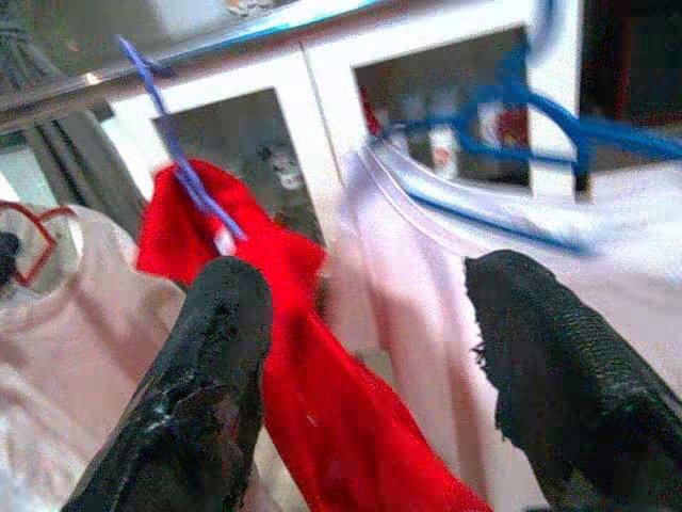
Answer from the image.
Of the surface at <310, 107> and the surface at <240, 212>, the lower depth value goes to the surface at <240, 212>.
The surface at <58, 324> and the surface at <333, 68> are fifty-two centimetres apart.
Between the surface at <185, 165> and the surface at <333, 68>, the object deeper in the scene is the surface at <333, 68>.
